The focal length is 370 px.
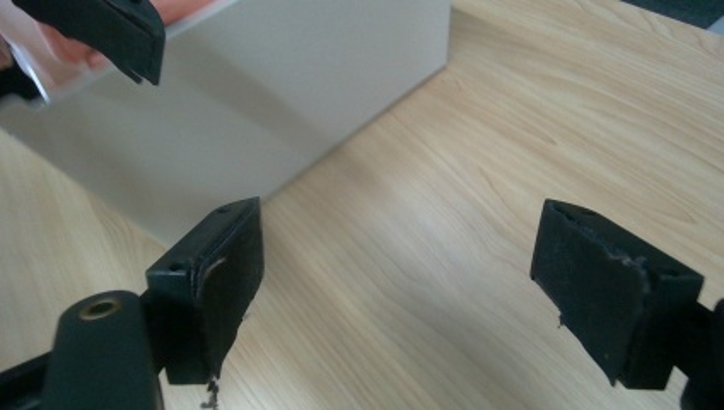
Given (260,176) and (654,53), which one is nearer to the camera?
(260,176)

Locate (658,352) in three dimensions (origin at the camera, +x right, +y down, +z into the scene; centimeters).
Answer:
(5.3, 2.6, 6.5)

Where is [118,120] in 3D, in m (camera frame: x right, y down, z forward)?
(-0.118, -0.041, 0.179)

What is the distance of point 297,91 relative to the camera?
243 millimetres

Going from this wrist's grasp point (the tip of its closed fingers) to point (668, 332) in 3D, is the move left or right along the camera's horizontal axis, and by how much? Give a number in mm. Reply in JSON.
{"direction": "right", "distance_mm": 44}

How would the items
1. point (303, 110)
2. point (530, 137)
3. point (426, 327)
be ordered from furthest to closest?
point (530, 137) > point (303, 110) > point (426, 327)

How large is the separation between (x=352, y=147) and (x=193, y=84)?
0.140 m

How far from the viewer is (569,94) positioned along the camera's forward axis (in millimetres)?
308

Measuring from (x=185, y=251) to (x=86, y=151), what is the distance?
6.02 inches

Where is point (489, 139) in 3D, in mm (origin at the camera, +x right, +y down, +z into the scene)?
(101, -52, 294)

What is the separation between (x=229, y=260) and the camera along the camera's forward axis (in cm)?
7.7

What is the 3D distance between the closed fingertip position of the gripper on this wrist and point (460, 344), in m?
0.139

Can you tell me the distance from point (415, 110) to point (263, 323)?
0.209 meters

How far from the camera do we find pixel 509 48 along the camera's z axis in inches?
13.63

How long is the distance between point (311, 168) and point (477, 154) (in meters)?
0.131

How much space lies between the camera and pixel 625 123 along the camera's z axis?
285mm

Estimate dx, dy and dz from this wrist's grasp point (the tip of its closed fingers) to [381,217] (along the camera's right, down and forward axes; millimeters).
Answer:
(6, 3, 157)

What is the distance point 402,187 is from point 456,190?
0.132 feet

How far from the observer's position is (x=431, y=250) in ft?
0.824

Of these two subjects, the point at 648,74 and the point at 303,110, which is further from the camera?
the point at 648,74

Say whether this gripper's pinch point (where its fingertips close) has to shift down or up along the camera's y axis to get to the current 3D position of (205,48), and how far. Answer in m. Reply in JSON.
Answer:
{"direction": "up", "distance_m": 0.085}

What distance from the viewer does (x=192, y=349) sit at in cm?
6.7

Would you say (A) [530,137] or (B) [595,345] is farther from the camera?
(A) [530,137]

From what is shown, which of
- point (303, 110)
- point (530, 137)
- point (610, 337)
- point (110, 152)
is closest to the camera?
point (610, 337)

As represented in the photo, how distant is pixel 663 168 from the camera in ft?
0.857

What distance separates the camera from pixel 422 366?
21.4 centimetres

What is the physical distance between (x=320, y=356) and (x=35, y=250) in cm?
25.0
